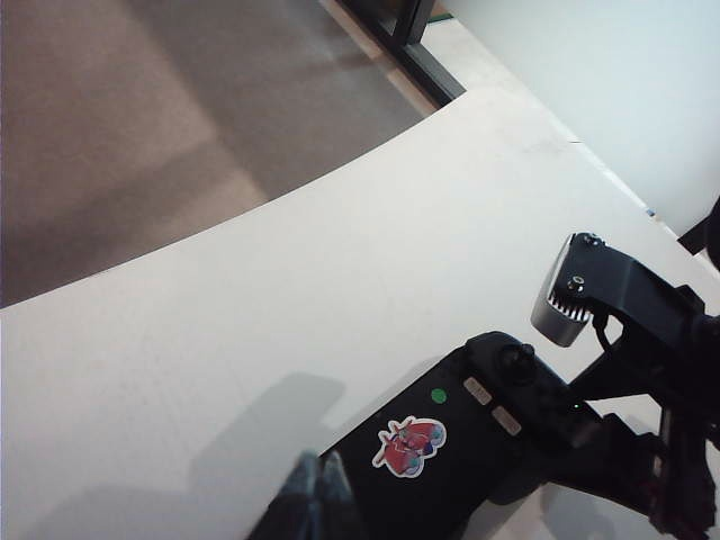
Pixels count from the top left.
Camera-to-pixel (438, 501) range?

29.5 cm

Work out whether pixel (657, 296) or pixel (597, 396) is the more distant one.

Pixel (597, 396)

What's the 3D distance pixel (318, 172) to pixel (392, 127)?

28.3 cm

More than 50 cm between the camera and pixel (120, 413)?

No

